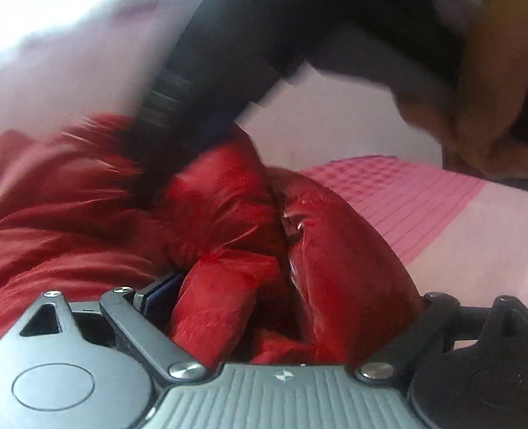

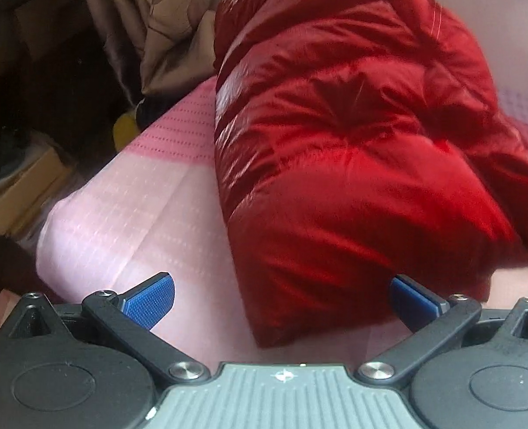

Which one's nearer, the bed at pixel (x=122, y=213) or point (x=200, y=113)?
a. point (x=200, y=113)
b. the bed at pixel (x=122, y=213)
b

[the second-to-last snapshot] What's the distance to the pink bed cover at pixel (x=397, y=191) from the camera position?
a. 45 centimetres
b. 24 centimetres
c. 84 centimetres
a

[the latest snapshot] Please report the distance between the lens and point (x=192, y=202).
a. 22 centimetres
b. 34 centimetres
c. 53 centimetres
b

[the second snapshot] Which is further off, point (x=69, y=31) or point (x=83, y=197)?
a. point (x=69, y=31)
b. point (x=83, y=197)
a

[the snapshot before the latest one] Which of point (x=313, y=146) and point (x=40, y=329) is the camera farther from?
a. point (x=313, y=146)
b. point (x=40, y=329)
a

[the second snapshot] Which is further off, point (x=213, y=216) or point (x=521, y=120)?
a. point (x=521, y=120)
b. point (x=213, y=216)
a

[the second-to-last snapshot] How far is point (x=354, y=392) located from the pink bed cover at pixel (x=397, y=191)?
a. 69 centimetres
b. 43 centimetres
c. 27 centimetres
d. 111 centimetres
b

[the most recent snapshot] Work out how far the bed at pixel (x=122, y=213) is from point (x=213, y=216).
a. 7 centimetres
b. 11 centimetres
b

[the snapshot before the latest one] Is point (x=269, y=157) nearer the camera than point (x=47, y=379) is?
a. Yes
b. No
b

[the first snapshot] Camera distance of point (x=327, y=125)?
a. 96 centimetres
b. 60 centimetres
b

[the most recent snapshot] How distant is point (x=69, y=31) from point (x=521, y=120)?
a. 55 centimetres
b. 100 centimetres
b

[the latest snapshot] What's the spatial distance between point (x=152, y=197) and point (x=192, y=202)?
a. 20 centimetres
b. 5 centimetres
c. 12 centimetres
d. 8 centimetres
b

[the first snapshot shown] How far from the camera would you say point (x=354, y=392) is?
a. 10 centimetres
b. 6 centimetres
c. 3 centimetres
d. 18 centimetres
b

